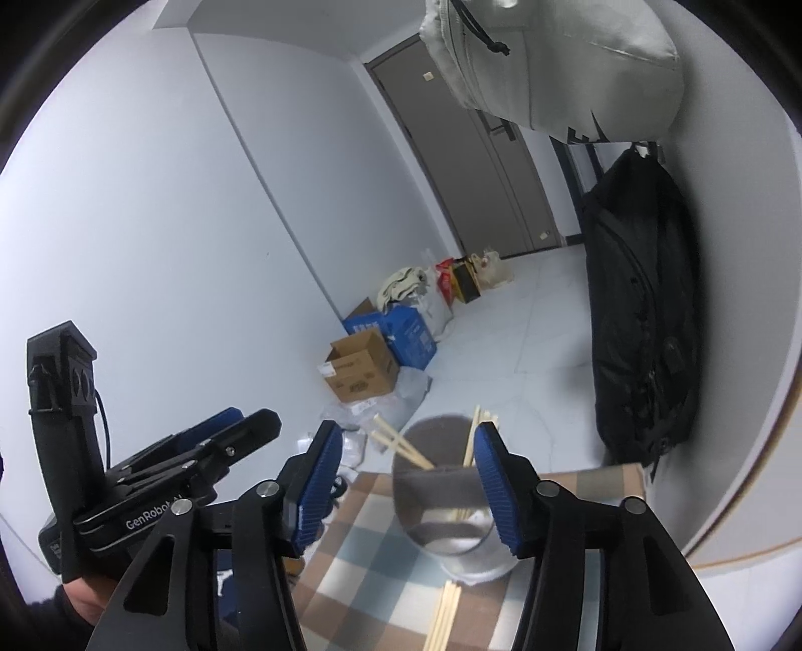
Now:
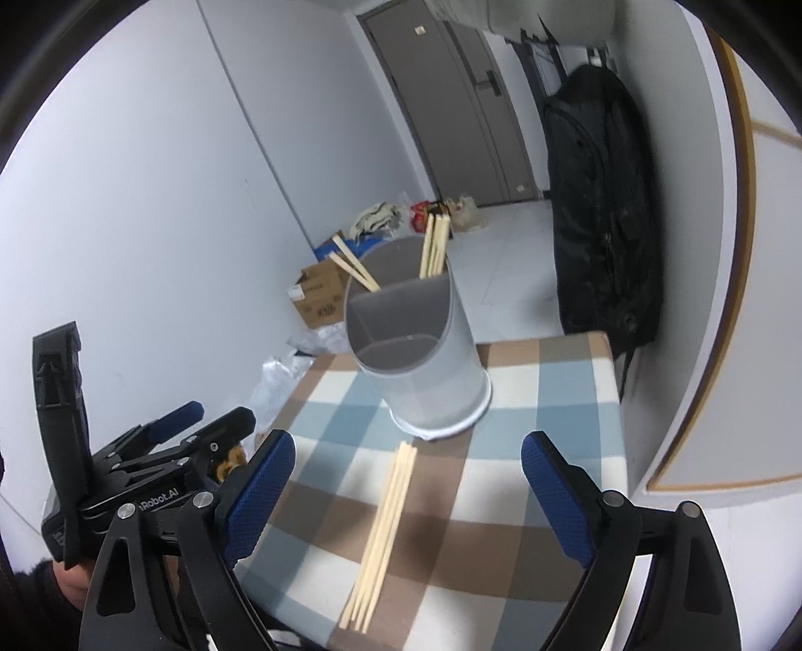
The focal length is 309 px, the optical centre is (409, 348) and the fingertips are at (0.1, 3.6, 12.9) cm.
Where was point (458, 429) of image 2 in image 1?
[496, 575]
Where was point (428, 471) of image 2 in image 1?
[471, 610]
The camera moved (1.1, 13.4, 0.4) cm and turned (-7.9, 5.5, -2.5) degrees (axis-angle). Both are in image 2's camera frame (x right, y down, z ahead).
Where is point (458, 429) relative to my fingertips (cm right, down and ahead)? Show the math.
In image 1: (496, 575)
Lens distortion: too large to triangulate
Estimated depth ≈ 29.3 cm
Right of the camera ≈ 4.8 cm
Down from the camera ≈ 7.9 cm
From the fingertips = (right, down, depth) - fingertips = (4.8, 7.9, 29.3) - (0.1, 3.6, 12.9) = (4.7, 4.3, 16.4) cm
Between the fingers? no
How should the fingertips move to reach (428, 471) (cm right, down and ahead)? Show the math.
In image 1: (471, 610)
Lens distortion: too large to triangulate
Estimated depth ≈ 28.2 cm
Right of the camera ≈ 1.8 cm
Down from the camera ≈ 11.9 cm
From the fingertips = (right, down, depth) - fingertips = (1.8, 11.9, 28.2) - (0.1, 3.6, 12.9) = (1.7, 8.3, 15.3) cm
Between the fingers? no
